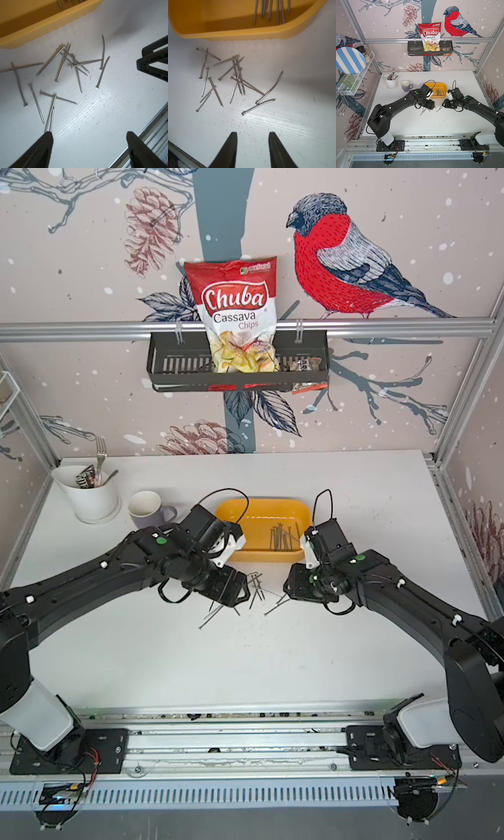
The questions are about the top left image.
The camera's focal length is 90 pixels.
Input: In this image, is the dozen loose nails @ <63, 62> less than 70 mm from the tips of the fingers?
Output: no
